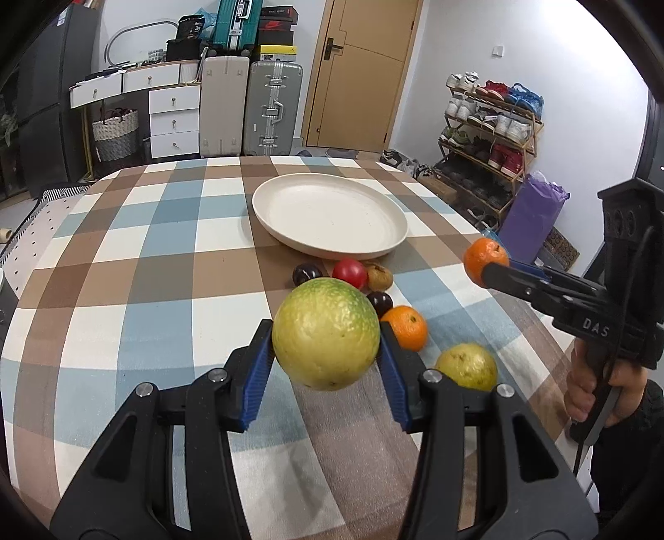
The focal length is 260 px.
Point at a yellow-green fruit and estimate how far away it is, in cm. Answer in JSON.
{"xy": [467, 366], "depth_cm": 17.1}
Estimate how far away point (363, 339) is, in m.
0.094
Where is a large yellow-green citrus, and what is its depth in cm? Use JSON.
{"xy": [326, 333], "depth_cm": 9.1}
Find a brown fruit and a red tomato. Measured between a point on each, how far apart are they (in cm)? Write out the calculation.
Brown fruit: pixel (380, 277), depth ~ 28.2 cm
Red tomato: pixel (350, 272), depth ~ 27.4 cm
Offset in the image plane ~ 3.6 cm
Depth offset = 28.2 - 27.4 = 0.8 cm
Straight-line distance = sqrt(offset in the image plane**2 + depth offset**2) = sqrt(3.6**2 + 0.8**2) = 3.7 cm
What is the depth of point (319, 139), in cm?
252.2
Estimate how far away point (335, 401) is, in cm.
18.9
